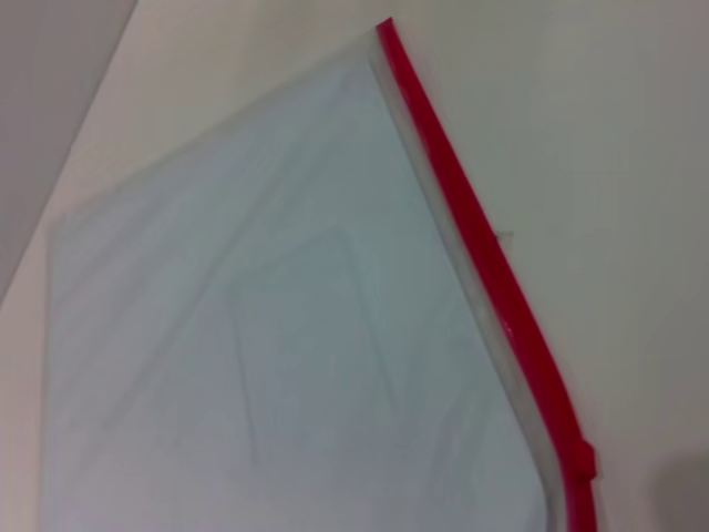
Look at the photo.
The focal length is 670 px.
camera to the point at (358, 376) distance pls
Use m. Just the number. Answer: 0.274
how far is it the point at (665, 77) to the point at (650, 180)
Use m. Just the number. Answer: 0.051
distance the point at (206, 425) and the point at (382, 262)
Use m. Just the number. Answer: 0.107
how far between the point at (187, 198) and the point at (358, 376)
Use m. Just the number. Answer: 0.172
What's the camera depth reading for the point at (382, 262) in m? Just the number. Answer: 0.297
Does the point at (187, 198) appear deeper in the image than the point at (552, 328)? Reply YES or NO. Answer: YES
Let me know the depth of the point at (206, 425). Use m. Just the number. Answer: 0.301
Along the viewing direction, how far away is the point at (665, 77) in m? Just the number. Answer: 0.276
